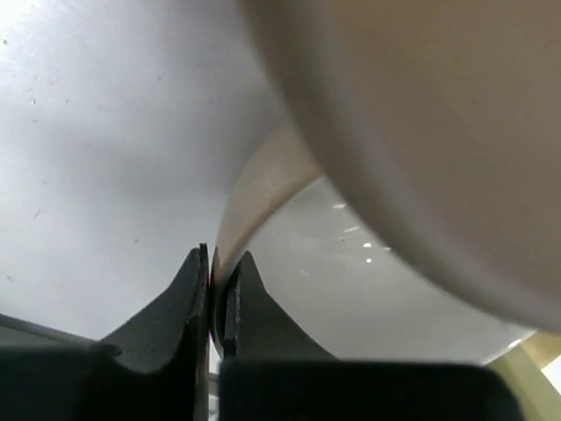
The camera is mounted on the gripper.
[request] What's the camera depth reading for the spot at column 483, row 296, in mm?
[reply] 185 mm or so.
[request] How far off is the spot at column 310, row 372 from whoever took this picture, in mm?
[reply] Roughly 33 mm.
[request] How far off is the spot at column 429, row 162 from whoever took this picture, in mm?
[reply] 167 mm.
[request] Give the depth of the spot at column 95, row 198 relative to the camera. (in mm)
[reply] I'd say 170 mm.
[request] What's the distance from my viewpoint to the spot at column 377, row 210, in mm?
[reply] The camera is 182 mm from the spot at column 377, row 210.
